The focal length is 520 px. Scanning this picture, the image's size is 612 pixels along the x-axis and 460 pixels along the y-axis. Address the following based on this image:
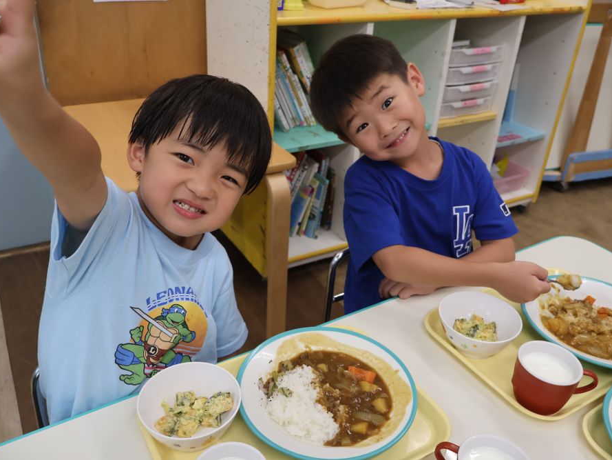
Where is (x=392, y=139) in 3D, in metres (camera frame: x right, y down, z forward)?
(0.20, -0.21, 1.20)

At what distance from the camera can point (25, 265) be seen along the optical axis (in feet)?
7.88

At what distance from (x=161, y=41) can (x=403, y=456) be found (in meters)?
1.82

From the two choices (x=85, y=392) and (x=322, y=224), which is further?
(x=322, y=224)

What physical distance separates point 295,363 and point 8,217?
2069mm

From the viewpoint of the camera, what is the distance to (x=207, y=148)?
898mm

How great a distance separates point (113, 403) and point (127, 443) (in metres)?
0.08

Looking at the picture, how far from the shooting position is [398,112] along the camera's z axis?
118 cm

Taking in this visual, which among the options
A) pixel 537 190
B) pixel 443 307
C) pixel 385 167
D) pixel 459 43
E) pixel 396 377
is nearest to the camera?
pixel 396 377

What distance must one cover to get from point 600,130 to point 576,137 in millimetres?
258

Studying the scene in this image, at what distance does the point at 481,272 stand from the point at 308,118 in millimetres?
1415

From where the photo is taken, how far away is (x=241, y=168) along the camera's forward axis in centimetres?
94

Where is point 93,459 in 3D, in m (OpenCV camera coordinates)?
(-0.29, 0.31, 0.71)

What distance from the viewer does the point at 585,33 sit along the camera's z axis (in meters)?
3.09

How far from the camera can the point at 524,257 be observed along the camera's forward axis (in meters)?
1.28

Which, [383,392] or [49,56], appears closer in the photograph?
[383,392]

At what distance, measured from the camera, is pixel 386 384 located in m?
0.85

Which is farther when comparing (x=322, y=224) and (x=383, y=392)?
(x=322, y=224)

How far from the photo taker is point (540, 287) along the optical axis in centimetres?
102

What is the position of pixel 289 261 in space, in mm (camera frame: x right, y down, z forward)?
(-75, 142, 2374)

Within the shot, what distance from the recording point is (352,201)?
1263mm

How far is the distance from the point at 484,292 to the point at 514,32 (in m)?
1.95

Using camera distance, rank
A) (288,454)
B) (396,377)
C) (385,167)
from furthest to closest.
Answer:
(385,167) → (396,377) → (288,454)
